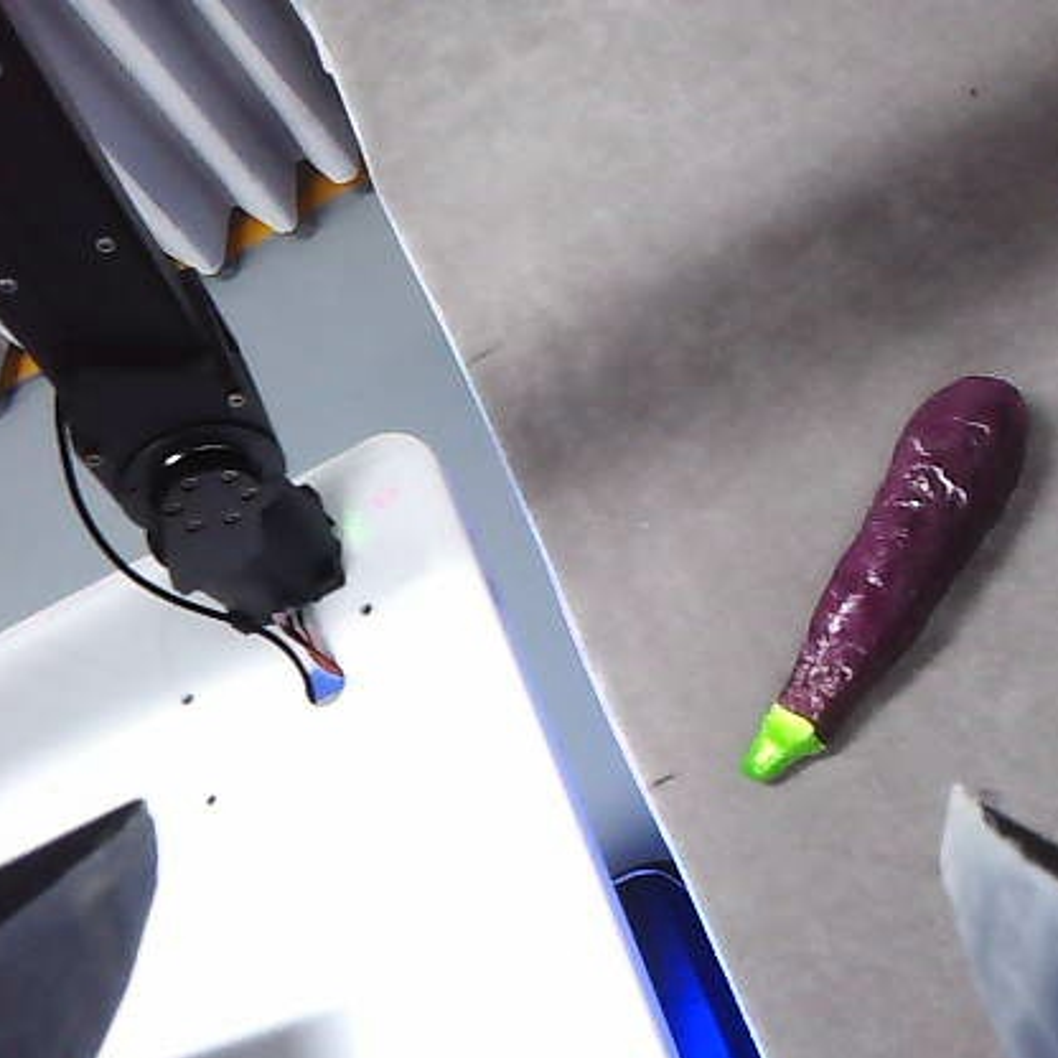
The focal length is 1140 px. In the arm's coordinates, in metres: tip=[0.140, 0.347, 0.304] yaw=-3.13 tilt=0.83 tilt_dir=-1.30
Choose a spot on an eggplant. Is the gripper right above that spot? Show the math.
Eggplant: pixel (957, 459)
Going straight down, the gripper lands at: (789, 1021)
Error right in the image: about 0.075 m
Error up in the image: about 0.182 m
Image right, in the arm's axes = (cos(yaw), sin(yaw)) = (cos(-3.13), sin(-3.13)) = (-1.000, -0.012)
Image up, in the arm's axes = (-sin(yaw), cos(yaw)) = (0.012, -1.000)
Move = error right * image right + error up * image up = 0.075 * (-1.000, -0.012) + 0.182 * (0.012, -1.000) = (-0.073, -0.183) m
Goal = tip + move = (0.140, 0.347) + (-0.073, -0.183) = (0.067, 0.164) m
Distance to move = sqrt((-0.073)^2 + (-0.183)^2) = 0.197 m
Lined up (within 0.02 m)? 0.197 >= 0.02, so no
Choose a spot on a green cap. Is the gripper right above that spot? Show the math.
Green cap: pixel (787, 736)
Going straight down, the gripper lands at: (789, 1021)
Error right in the image: about 0.008 m
Error up in the image: about 0.093 m
Image right, in the arm's axes = (cos(yaw), sin(yaw)) = (cos(-3.13), sin(-3.13)) = (-1.000, -0.012)
Image up, in the arm's axes = (-sin(yaw), cos(yaw)) = (0.012, -1.000)
Move = error right * image right + error up * image up = 0.008 * (-1.000, -0.012) + 0.093 * (0.012, -1.000) = (-0.007, -0.093) m
Goal = tip + move = (0.140, 0.347) + (-0.007, -0.093) = (0.133, 0.254) m
Distance to move = sqrt((-0.007)^2 + (-0.093)^2) = 0.093 m
Lined up (within 0.02 m)? 0.093 >= 0.02, so no
